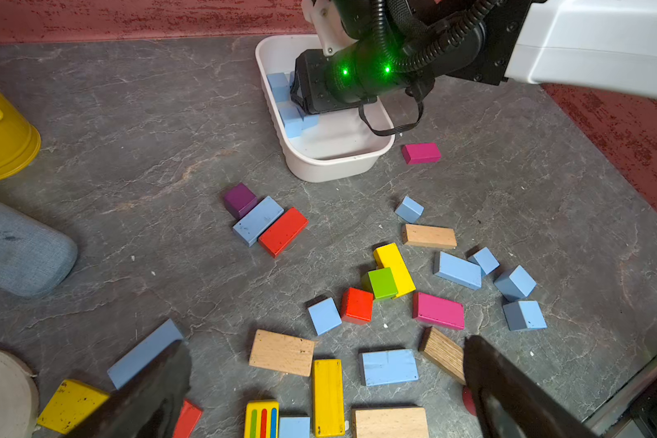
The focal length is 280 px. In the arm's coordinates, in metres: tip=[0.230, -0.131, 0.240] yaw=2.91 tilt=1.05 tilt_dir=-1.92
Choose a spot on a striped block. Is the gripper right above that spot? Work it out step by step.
Striped block: at (261, 422)
Where the gripper would land: (283, 371)
Error right in the picture ~ -0.015 m
Error up in the picture ~ -0.035 m
Picture right, in the arm's axes = (cos(yaw), sin(yaw)) = (cos(2.91), sin(2.91)) = (-0.973, 0.230)
Picture up, in the arm's axes = (-sin(yaw), cos(yaw)) = (-0.230, -0.973)
Move = error right * picture right + error up * picture up = -0.015 * (-0.973, 0.230) + (-0.035) * (-0.230, -0.973) = (0.023, 0.031) m
Goal = tip + move = (0.230, -0.131) + (0.023, 0.031) = (0.253, -0.100) m
Length of the move = sqrt(0.023**2 + 0.031**2) = 0.039 m
Lined up (within 0.02 m)? 0.039 >= 0.02, so no
